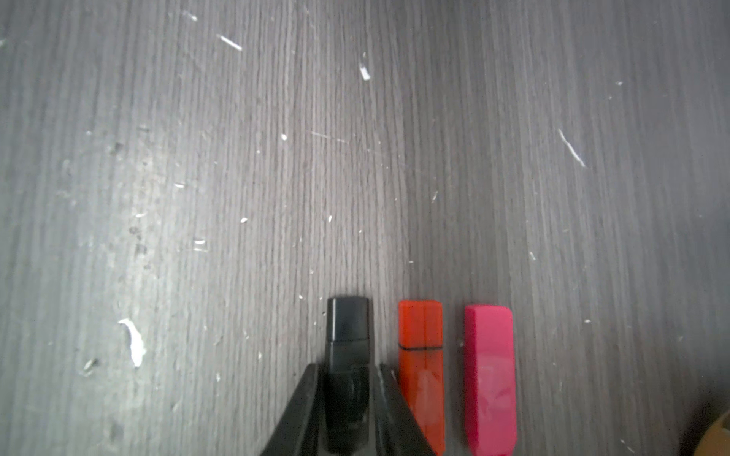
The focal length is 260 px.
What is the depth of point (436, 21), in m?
0.13
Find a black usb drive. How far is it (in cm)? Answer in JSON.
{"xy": [348, 309], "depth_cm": 9.6}
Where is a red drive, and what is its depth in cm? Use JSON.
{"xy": [490, 402], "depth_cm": 10.3}
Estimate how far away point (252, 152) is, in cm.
10.3
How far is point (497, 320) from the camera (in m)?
0.11
